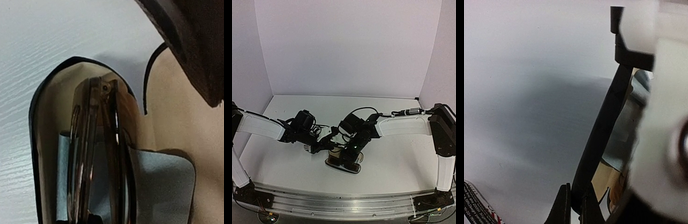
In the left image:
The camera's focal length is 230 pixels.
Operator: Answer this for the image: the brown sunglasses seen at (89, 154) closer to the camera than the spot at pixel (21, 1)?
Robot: Yes.
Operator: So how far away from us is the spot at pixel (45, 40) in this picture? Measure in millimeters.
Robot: Roughly 143 millimeters.
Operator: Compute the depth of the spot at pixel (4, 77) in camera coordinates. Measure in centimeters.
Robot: Roughly 14.8 centimeters.
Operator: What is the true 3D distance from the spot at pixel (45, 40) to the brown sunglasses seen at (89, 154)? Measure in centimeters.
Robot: Roughly 8.5 centimeters.
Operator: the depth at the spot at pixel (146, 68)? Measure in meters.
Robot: Roughly 0.135 meters.
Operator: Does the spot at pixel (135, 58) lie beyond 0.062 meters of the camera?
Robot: Yes.
